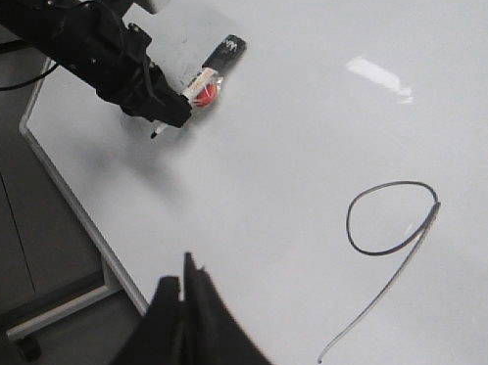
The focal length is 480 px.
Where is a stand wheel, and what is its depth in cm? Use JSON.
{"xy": [27, 346], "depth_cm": 126.4}
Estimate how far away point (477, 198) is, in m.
0.34
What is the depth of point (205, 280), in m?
0.11
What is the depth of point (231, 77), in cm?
51.7
